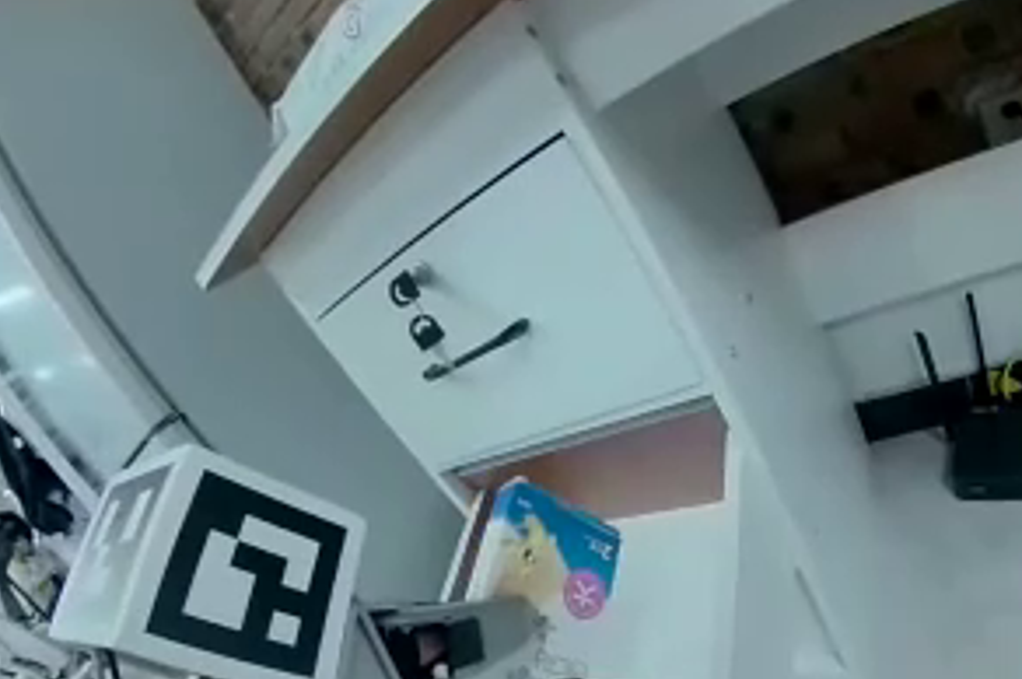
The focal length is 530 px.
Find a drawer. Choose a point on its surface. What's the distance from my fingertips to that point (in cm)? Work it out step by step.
Where the fingertips would meet: at (546, 659), depth ≈ 10.7 cm
Drawer: at (537, 253), depth ≈ 33.9 cm
Forward = object depth - fingertip depth = 33.9 - 10.7 = 23.2 cm
Right of the fingertips ≈ -2.1 cm
Down from the fingertips ≈ -15.6 cm
Total distance = sqrt(forward^2 + right^2 + down^2) = sqrt(23.2^2 + (-2.1)^2 + (-15.6)^2) = 28.0 cm
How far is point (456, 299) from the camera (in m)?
0.385
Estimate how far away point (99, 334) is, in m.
0.598
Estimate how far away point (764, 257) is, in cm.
55.1
